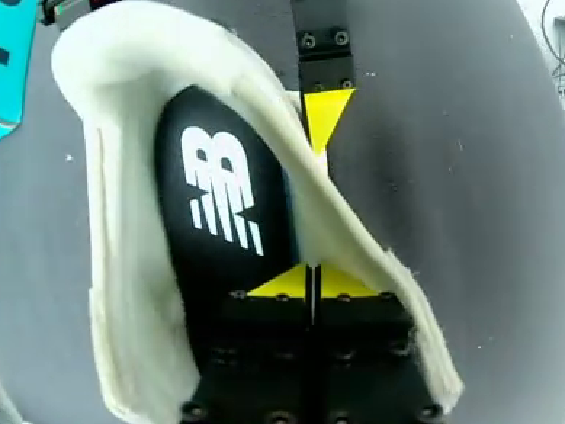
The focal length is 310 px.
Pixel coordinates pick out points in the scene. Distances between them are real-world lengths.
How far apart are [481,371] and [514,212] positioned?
114mm

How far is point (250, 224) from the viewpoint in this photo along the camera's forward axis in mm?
136

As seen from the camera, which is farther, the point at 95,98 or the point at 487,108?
the point at 487,108

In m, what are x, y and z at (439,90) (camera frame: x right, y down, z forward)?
(0.091, -0.068, 0.150)

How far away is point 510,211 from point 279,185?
14.1 centimetres

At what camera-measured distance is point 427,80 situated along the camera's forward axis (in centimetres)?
15.0

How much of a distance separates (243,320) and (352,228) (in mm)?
48

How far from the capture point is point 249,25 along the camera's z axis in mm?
160

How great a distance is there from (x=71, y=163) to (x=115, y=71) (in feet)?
0.508

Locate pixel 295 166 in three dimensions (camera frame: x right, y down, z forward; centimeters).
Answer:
(0.4, -1.5, 10.0)

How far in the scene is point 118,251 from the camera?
3.77 inches

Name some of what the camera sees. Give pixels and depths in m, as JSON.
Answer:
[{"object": "black insole", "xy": [224, 199], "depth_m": 0.134}]

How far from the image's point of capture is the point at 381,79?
0.154 m

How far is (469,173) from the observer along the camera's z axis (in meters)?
0.152

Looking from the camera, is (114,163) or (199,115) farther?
(199,115)

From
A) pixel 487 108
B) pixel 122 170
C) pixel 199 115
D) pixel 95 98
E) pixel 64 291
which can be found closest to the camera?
pixel 95 98

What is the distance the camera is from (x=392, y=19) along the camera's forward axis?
0.149m

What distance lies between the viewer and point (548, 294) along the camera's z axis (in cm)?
15.0
